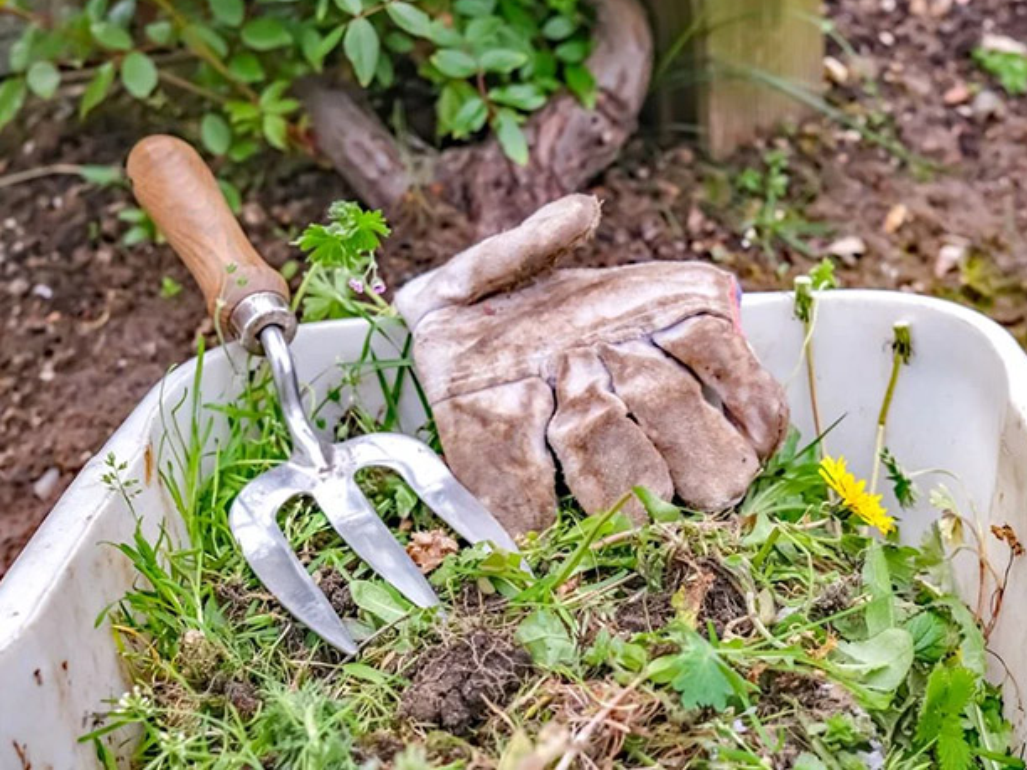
Between the hand fork at [309, 458] and the leather glove at [588, 373], what's the distance in centimeters? Number only.
13
camera to the leather glove distance pls
[centimeters] Number only.
86
Let me know the depth of the clump of soil at [465, 680]. [centimeters] Number only.
76
How far into the scene is the hand fork, counting from the camera in centimeters? Number only.
86
